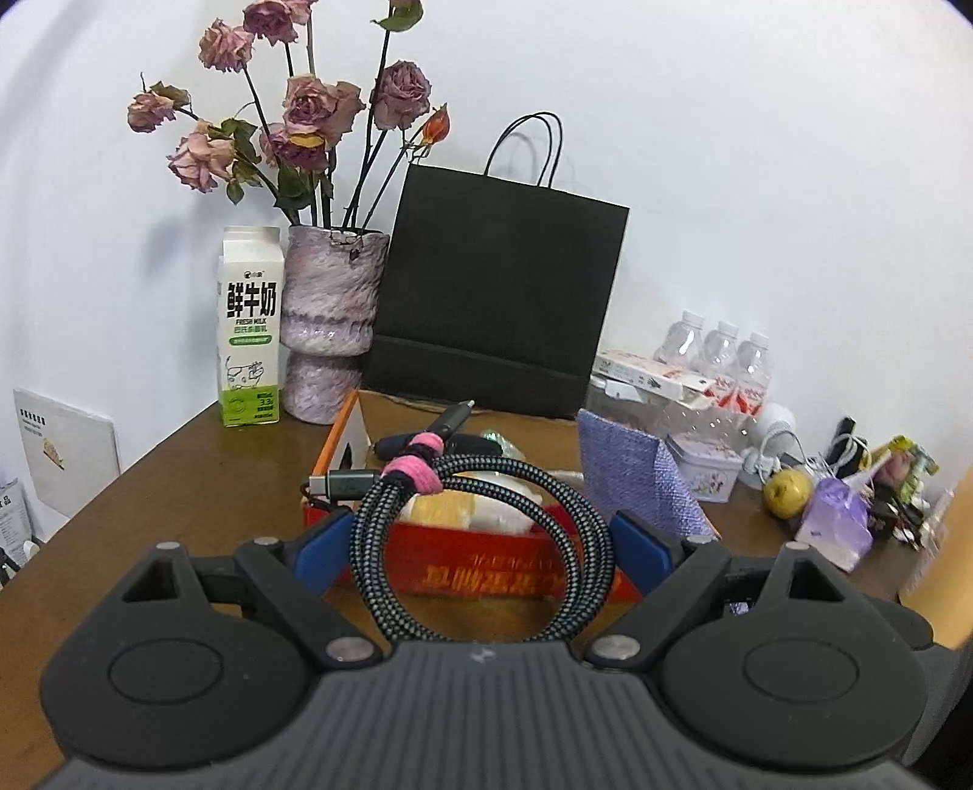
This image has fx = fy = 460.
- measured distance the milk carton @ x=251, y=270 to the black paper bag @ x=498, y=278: 0.280 m
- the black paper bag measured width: 0.254 m
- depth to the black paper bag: 0.494 m
